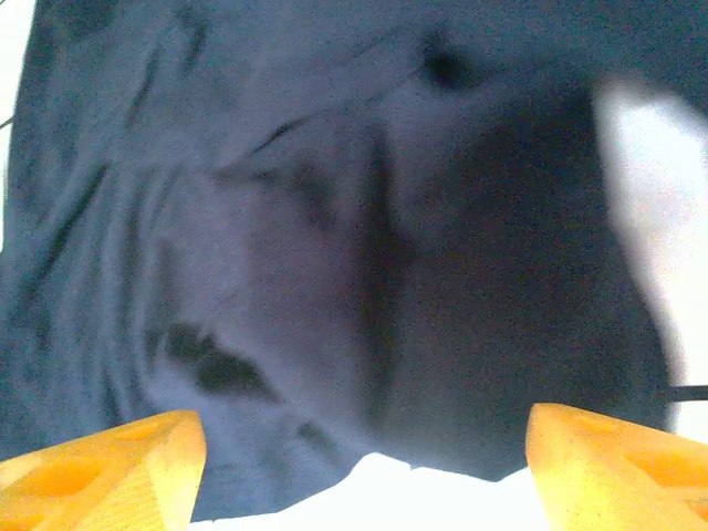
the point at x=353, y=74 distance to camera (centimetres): 17
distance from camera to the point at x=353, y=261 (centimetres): 16
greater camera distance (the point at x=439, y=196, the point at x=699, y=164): point at x=439, y=196
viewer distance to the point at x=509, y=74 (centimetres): 14
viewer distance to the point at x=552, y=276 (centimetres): 13
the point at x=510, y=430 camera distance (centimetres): 13
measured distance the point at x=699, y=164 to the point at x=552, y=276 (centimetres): 5
